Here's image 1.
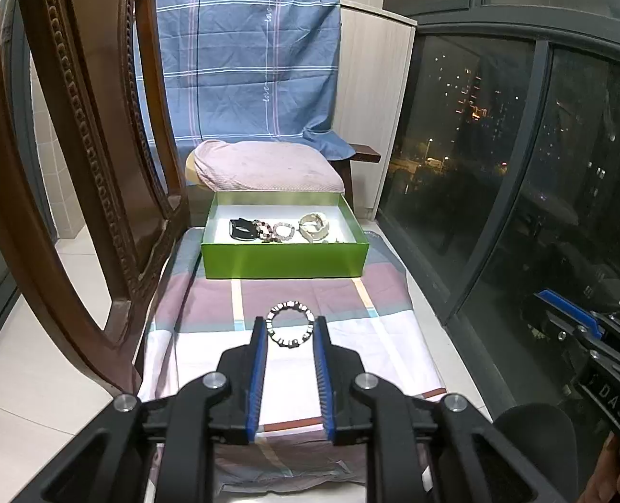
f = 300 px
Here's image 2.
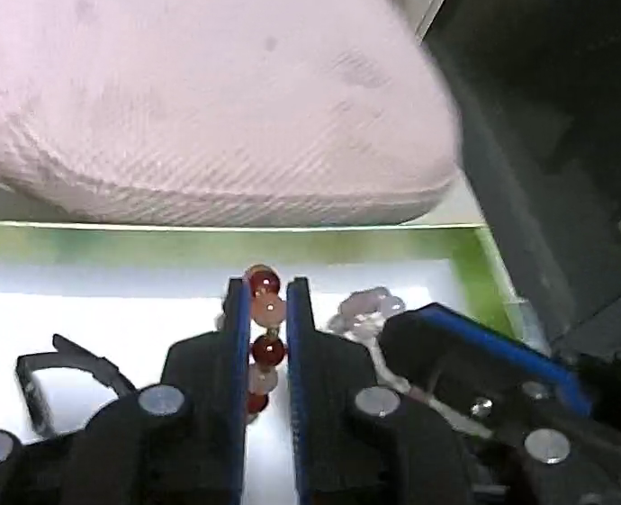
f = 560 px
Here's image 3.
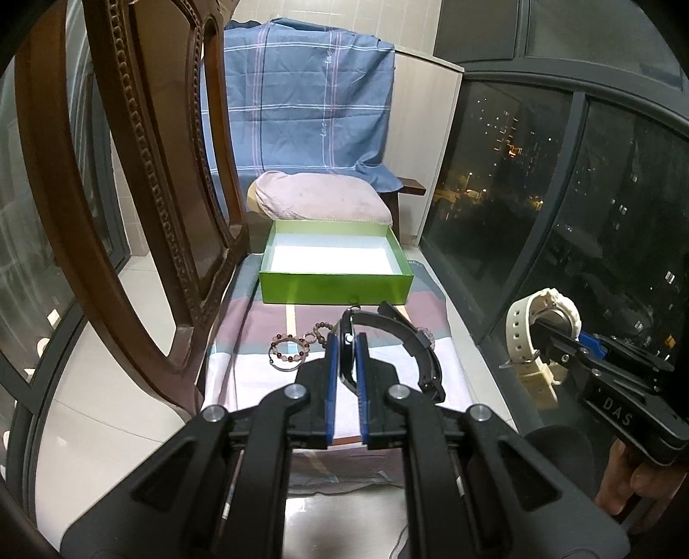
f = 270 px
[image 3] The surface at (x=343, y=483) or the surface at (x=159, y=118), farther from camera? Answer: the surface at (x=343, y=483)
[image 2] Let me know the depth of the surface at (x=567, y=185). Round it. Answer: 89 cm
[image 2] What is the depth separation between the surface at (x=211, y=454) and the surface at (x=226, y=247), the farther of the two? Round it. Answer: 18 cm
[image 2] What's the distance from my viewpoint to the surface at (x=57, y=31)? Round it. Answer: 26 cm
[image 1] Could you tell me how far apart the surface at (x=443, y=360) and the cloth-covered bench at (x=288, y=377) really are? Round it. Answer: 77 cm
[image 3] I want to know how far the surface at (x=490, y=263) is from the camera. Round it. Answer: 99 cm
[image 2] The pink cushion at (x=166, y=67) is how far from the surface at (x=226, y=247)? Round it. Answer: 10 cm
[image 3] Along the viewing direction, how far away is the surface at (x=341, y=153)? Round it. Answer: 113 cm
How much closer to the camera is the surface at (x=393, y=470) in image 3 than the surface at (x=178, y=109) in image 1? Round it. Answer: 65 cm
